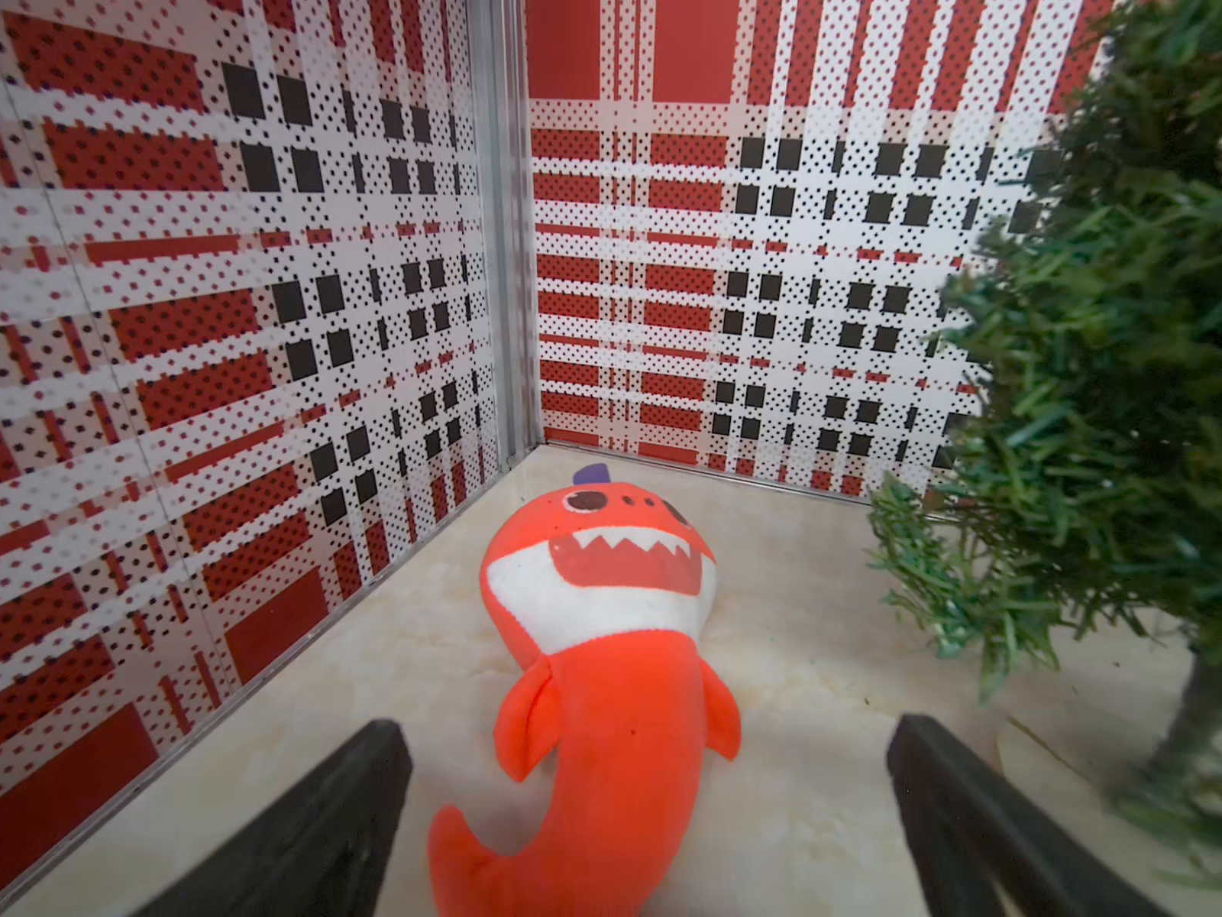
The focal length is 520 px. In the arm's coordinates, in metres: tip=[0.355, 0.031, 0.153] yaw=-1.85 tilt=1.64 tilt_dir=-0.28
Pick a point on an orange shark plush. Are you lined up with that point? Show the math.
Orange shark plush: pixel (604, 675)
Spot straight below the gripper: below the picture
Error right in the picture ≈ -0.013 m
Error up in the picture ≈ 0.096 m
Picture right, in the arm's axes = (cos(yaw), sin(yaw)) = (cos(-1.85), sin(-1.85)) = (-0.276, -0.961)
Picture up, in the arm's axes = (-sin(yaw), cos(yaw)) = (0.961, -0.276)
Move = error right × picture right + error up × picture up = -0.013 × (-0.276, -0.961) + 0.096 × (0.961, -0.276) = (0.096, -0.014) m
Goal = tip + move = (0.355, 0.031) + (0.096, -0.014) = (0.451, 0.017) m
Distance to move = √(0.096² + (-0.014)²) = 0.097 m
Lined up (within 0.02 m)? 0.097 ≥ 0.02, so no
